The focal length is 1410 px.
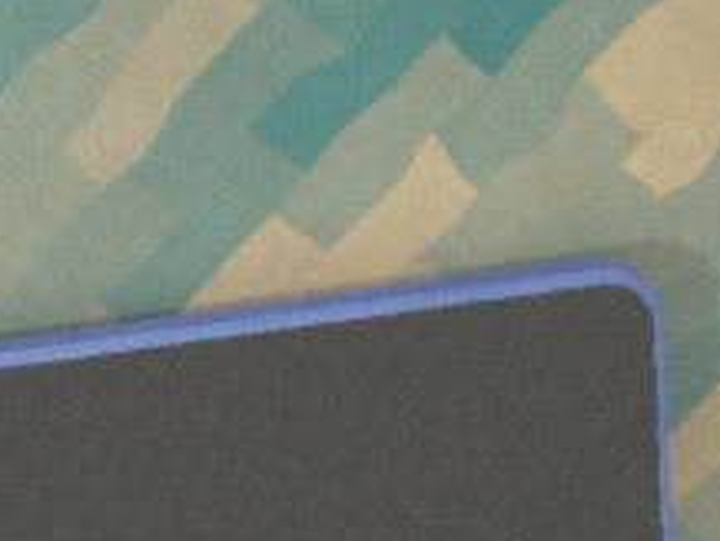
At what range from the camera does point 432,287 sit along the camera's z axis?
24.1 centimetres

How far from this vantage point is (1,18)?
0.709ft

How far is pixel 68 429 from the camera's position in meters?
0.236

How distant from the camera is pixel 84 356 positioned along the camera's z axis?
232 millimetres

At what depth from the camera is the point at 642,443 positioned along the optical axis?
253 mm
